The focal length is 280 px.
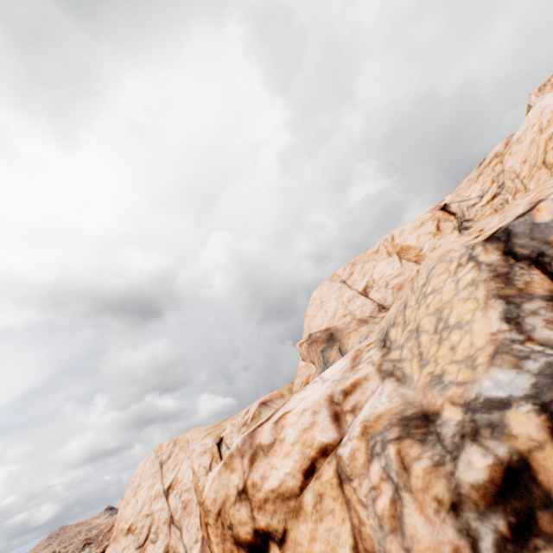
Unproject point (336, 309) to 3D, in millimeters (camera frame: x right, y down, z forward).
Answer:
(8077, 4474, 37188)

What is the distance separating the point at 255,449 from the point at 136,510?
41.1m

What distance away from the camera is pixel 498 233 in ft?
35.3

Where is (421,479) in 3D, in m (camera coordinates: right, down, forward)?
(4.16, 5.85, 7.95)

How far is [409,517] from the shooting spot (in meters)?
7.95

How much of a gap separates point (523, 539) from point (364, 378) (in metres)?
6.33

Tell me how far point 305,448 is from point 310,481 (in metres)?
1.20

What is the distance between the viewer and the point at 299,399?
538 inches

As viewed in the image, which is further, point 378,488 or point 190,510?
point 190,510

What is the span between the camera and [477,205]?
25.6 m

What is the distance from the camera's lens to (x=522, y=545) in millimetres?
6285

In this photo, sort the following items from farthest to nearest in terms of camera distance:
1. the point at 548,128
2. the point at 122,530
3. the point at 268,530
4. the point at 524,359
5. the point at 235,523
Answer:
the point at 122,530 > the point at 548,128 > the point at 235,523 > the point at 268,530 > the point at 524,359

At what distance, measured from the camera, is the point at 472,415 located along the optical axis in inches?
312

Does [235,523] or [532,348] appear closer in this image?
[532,348]

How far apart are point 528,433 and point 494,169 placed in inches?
1056

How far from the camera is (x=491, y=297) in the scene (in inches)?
369

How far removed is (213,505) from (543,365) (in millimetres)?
14425

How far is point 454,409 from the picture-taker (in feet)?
27.9

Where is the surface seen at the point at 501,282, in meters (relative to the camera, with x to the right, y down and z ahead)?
(7.80, 0.22, 9.58)

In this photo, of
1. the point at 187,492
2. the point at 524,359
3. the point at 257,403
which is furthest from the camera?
the point at 187,492

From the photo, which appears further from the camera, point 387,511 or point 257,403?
point 257,403

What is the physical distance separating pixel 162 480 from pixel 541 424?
157ft

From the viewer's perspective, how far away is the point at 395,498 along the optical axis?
8391 mm
